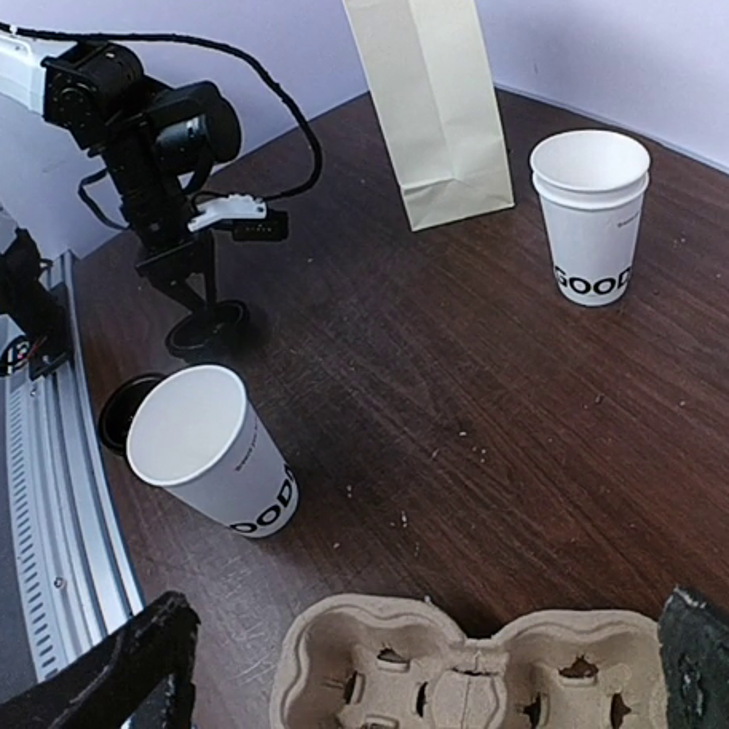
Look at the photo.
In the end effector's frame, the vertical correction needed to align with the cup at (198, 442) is 8.4 cm down.
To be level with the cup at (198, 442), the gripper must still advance 18.2 cm.
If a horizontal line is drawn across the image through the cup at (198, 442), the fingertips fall below it.
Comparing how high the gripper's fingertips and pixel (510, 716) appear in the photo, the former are higher.
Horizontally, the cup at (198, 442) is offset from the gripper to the left.
